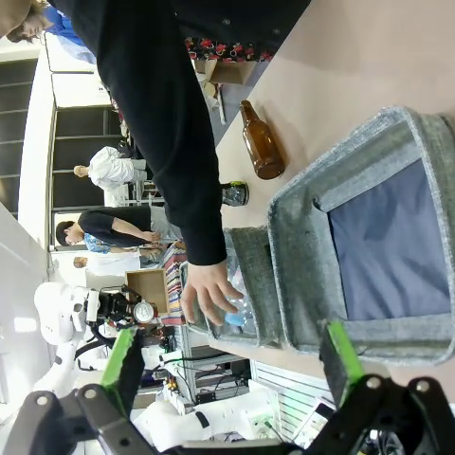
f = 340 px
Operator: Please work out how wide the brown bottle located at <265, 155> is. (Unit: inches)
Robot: 2.0 inches
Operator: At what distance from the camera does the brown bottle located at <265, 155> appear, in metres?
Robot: 0.596 metres
